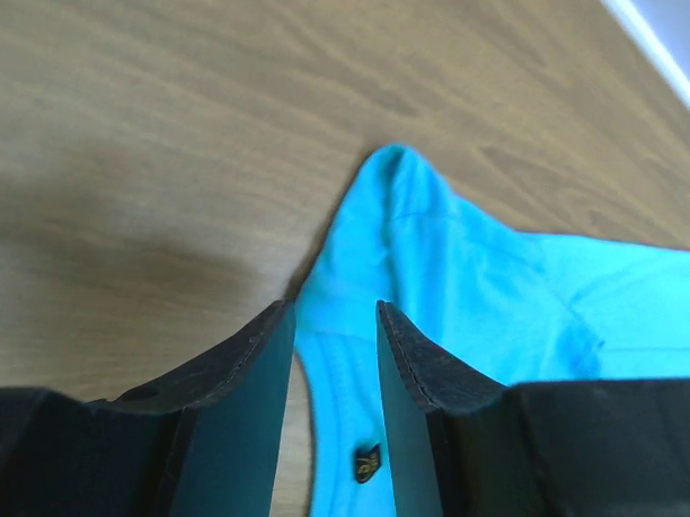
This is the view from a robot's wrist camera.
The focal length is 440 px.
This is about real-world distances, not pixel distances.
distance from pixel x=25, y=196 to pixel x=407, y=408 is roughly 14cm
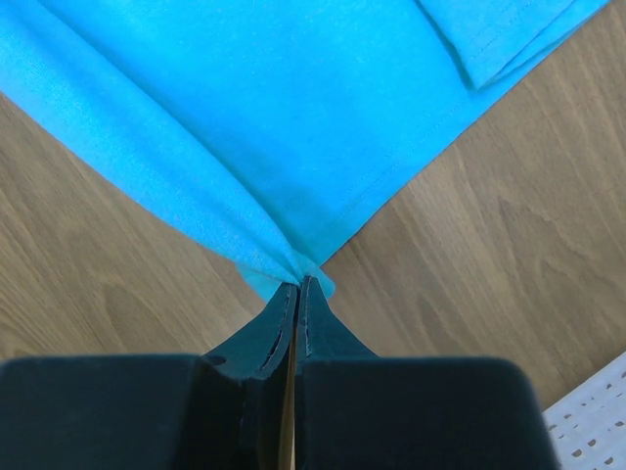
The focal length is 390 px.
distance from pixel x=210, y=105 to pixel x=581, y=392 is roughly 24cm
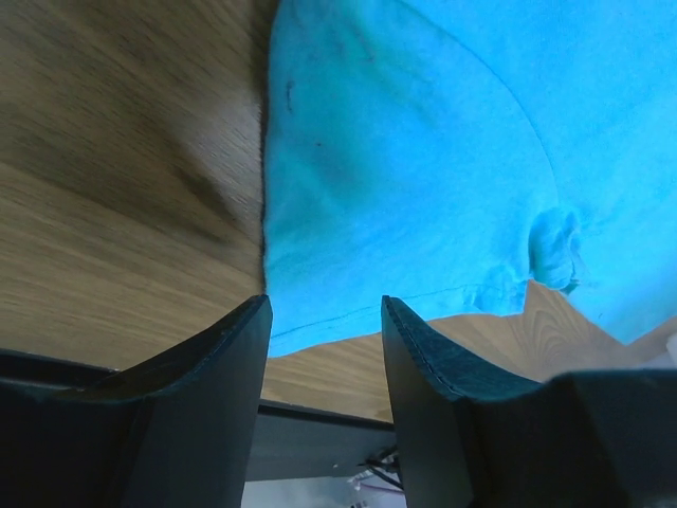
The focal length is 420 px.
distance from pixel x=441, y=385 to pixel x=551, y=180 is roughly 14cm
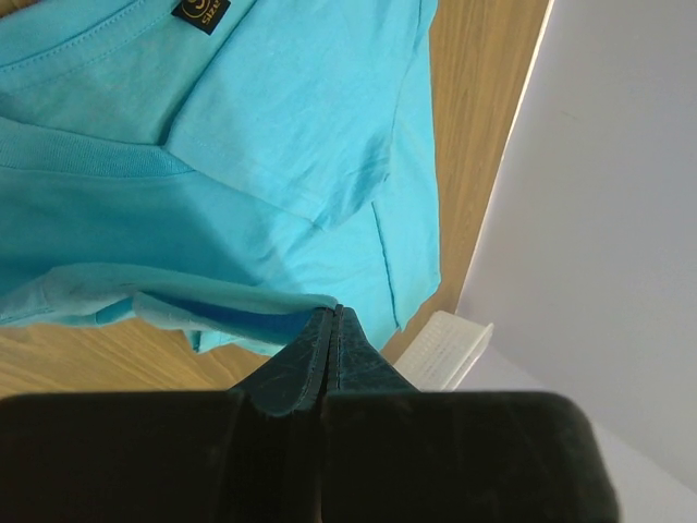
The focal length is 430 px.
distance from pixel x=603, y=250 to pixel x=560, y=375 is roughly 41cm
